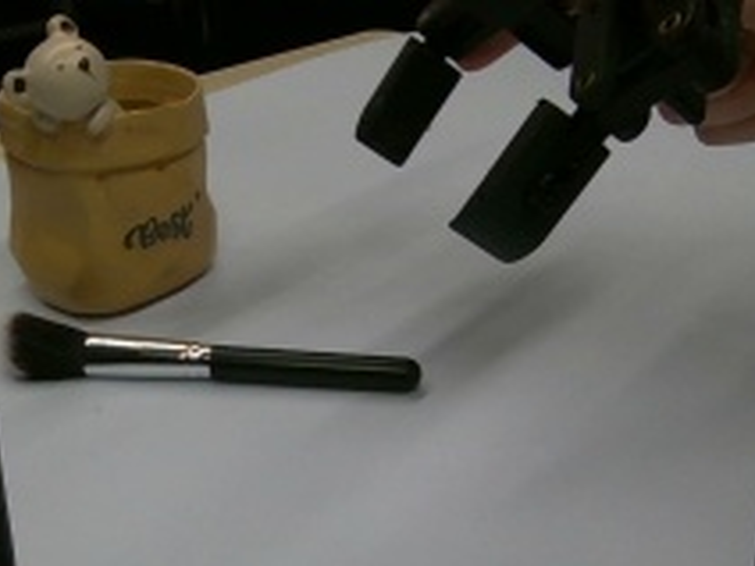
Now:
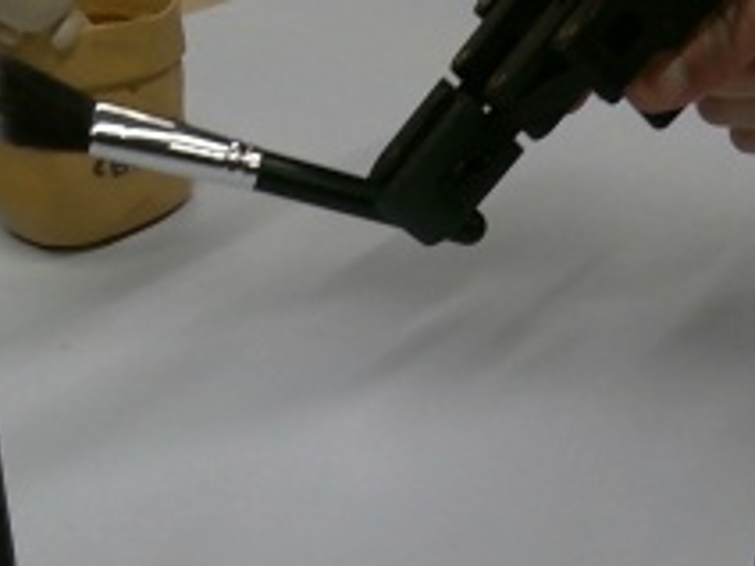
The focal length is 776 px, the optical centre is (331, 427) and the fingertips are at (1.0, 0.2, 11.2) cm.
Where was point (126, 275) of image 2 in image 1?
[152, 339]
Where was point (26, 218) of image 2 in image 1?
[59, 288]
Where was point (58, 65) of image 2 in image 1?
[93, 149]
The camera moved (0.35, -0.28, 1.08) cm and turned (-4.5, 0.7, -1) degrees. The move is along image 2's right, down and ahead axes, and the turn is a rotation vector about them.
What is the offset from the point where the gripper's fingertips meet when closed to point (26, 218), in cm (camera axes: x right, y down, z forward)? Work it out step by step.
Match in image 1: (59, 288)
Lens distortion: small
Corrected for the turn = (59, 288) rotated by (4.5, -0.7, 1) degrees = (46, 218)
Disparity in x = 46 − 26 = 20 px
Pixels from centre = 46 − 331 = -285 px
Depth = (focal length × move right − pixels from centre × move ahead) ÷ disparity = (776 × 0.35 − (-285) × 1.08) ÷ 20 = (271.6 − (-307.8)) ÷ 20 = 579.4 ÷ 20 = 29.0 cm
Right of the camera = (x − centre x) × depth ÷ focal length = (26 − 331) × 29.0 ÷ 776 = -11.4 cm
Down from the camera = (y − centre y) × depth ÷ focal length = (218 − 427) × 29.0 ÷ 776 = -7.8 cm
From the fingertips = (right, down, depth) − fingertips = (-11.4, -7.8, 29.0) − (1.0, 0.2, 11.2) = (-12.4, -8.0, 17.8) cm
Between the fingers? no
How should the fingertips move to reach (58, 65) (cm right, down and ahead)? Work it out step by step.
Match in image 1: (93, 149)
Lens distortion: small
Corrected for the turn = (93, 149) rotated by (4.5, -0.7, 1) degrees = (80, 72)
Disparity in x = 80 − 58 = 22 px
Pixels from centre = 80 − 331 = -251 px
Depth = (focal length × move right − pixels from centre × move ahead) ÷ disparity = (776 × 0.35 − (-251) × 1.08) ÷ 22 = (271.6 − (-271.08)) ÷ 22 = 542.68 ÷ 22 = 24.7 cm
Right of the camera = (x − centre x) × depth ÷ focal length = (58 − 331) × 24.7 ÷ 776 = -8.7 cm
Down from the camera = (y − centre y) × depth ÷ focal length = (65 − 427) × 24.7 ÷ 776 = -11.5 cm
From the fingertips = (right, down, depth) − fingertips = (-8.7, -11.5, 24.7) − (1.0, 0.2, 11.2) = (-9.7, -11.7, 13.5) cm
Between the fingers? no
